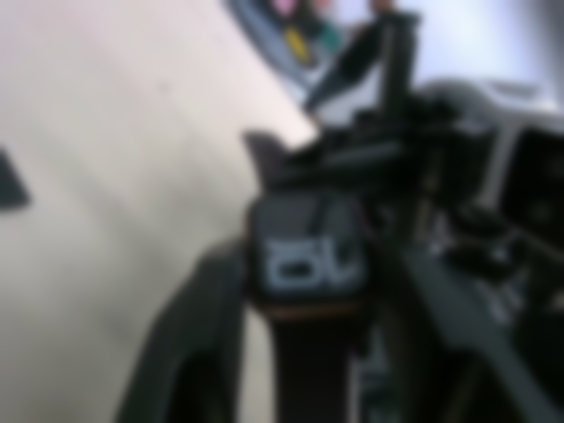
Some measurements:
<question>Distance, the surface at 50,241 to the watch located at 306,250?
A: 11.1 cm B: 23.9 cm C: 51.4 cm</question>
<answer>A: 11.1 cm</answer>
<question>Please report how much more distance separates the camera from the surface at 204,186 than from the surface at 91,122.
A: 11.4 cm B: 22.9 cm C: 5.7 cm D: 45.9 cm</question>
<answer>C: 5.7 cm</answer>
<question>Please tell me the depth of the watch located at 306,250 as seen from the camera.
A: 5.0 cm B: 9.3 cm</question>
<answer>B: 9.3 cm</answer>
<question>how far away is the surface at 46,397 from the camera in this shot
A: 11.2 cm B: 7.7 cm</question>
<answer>A: 11.2 cm</answer>
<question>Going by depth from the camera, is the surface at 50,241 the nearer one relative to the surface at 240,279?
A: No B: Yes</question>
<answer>A: No</answer>
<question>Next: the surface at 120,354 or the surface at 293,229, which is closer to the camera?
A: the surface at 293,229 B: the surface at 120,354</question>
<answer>A: the surface at 293,229</answer>
